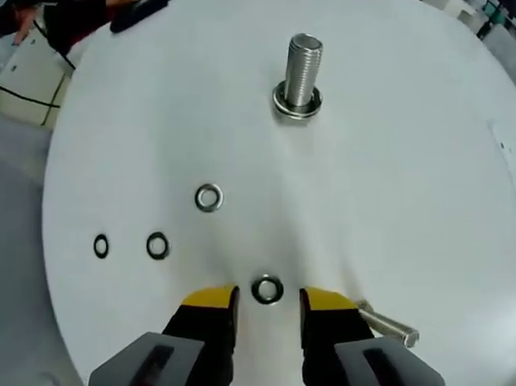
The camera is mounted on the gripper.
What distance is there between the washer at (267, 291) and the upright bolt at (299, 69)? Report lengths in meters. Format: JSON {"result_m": 0.134}
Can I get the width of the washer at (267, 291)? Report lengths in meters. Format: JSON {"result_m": 0.020}
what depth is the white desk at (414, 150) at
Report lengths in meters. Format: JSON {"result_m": 0.149}
